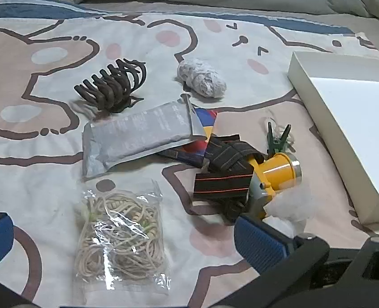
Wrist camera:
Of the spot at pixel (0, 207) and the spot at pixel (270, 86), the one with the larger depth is the spot at pixel (270, 86).
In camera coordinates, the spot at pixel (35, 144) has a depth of 38 cm.
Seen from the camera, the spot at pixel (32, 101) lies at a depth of 44 cm.
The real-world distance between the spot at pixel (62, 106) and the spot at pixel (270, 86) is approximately 34 cm.
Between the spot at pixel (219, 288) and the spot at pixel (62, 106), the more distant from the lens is the spot at pixel (62, 106).
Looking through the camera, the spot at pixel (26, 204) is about 32 cm away.
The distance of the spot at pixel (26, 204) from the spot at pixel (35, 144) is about 9 cm.
